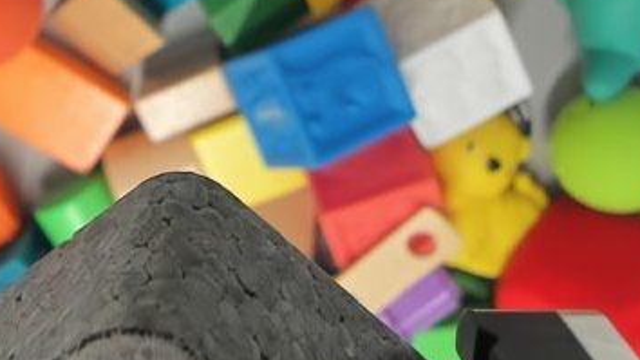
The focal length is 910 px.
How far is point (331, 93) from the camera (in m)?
0.385
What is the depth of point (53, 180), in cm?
48.3
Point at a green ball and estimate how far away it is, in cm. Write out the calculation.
Location: (617, 151)
Edges: (609, 101), (631, 211)
Apparent size = sqrt((631 - 609)**2 + (211 - 101)**2) = 112 px
Actual size ~ 5.4 cm
Distance from the camera = focal length * actual size / apparent size = 910 * 5.4 / 112 = 43.9 cm
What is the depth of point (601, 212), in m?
0.457
